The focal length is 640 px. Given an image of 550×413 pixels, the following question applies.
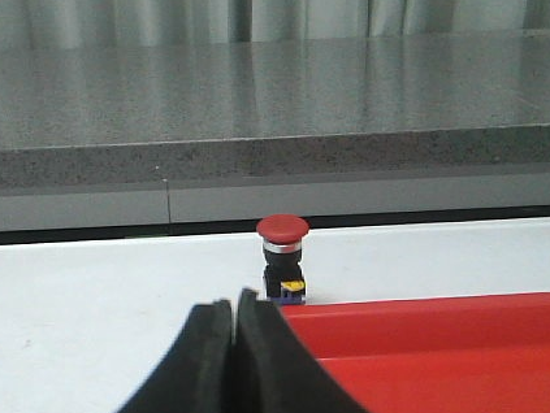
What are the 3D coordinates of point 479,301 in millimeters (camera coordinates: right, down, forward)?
(140, 66, 456)

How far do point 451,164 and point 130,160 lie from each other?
0.31 metres

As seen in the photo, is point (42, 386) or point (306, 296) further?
point (306, 296)

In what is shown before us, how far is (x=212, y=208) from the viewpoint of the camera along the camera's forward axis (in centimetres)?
62.1

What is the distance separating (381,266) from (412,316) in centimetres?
13.0

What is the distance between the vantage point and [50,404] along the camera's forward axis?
40.2cm

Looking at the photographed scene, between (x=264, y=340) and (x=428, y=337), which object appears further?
(x=428, y=337)

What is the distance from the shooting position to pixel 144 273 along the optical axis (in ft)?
1.83

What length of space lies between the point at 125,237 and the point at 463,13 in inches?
33.20

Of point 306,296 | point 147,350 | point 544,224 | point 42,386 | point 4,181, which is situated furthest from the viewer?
point 544,224

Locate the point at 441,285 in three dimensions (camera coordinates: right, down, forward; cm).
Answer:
(13.8, 6.6, 54.9)

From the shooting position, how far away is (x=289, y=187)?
62.2cm

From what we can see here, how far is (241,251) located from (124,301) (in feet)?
0.42

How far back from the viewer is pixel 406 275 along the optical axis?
0.56m

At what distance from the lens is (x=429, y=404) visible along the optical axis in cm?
40.3

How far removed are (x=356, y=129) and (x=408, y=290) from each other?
0.17 m

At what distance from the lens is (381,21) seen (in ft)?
3.78

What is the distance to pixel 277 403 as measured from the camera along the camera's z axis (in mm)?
78

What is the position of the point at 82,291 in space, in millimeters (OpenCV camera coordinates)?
(-160, 71, 525)

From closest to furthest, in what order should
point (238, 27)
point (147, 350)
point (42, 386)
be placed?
1. point (42, 386)
2. point (147, 350)
3. point (238, 27)

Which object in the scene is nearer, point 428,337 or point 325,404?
point 325,404

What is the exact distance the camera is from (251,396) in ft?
0.30

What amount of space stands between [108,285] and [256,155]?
182 millimetres
